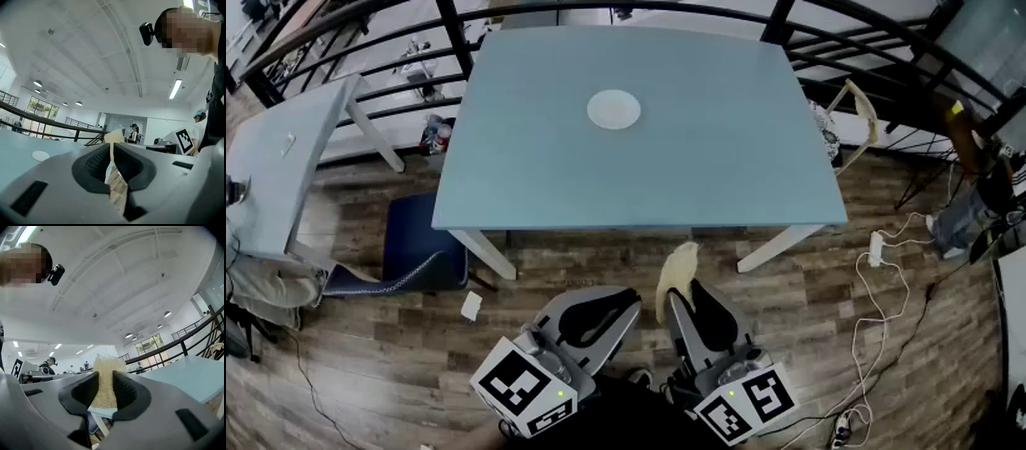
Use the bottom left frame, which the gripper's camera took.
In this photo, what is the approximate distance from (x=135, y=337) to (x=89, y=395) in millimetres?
7198

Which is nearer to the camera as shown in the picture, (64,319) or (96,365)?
(96,365)

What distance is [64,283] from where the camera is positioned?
1.420 m

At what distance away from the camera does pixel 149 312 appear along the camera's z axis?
471.1 cm

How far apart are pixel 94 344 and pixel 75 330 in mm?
1306

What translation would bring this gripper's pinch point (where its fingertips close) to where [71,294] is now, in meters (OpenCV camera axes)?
(-1.514, -1.808, 1.946)

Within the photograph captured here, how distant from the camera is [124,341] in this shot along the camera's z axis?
724.8cm

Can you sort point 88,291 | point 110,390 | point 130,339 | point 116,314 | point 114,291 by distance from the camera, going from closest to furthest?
point 110,390 → point 88,291 → point 114,291 → point 116,314 → point 130,339

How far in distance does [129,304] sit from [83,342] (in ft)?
10.865

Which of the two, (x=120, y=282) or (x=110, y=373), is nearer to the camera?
(x=110, y=373)

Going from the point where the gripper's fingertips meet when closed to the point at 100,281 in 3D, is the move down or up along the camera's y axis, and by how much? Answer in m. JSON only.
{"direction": "up", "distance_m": 2.279}

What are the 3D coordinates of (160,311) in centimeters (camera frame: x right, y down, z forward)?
(404.3, -219.0, 472.9)

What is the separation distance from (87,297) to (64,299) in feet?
3.149

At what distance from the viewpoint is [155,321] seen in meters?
5.886

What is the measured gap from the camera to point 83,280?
1.836 meters

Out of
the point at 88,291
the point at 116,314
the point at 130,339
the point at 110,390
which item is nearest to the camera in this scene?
the point at 110,390

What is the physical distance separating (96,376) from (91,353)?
6.652m

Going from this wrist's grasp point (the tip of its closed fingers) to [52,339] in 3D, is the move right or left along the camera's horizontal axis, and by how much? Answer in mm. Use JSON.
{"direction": "left", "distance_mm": 2036}

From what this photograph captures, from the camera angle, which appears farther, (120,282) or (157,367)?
(157,367)

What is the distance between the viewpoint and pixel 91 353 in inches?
246.73

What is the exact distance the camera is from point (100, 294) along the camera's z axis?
2621 millimetres

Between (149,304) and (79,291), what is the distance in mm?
4325

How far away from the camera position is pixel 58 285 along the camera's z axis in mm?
1368

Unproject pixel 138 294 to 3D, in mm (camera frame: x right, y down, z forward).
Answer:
(1430, -2289, 3063)

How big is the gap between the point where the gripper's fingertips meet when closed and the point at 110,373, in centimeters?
1.7

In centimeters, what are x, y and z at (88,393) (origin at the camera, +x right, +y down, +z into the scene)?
(-3.0, 7.6, 7.1)

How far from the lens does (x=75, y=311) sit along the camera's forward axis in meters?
2.813
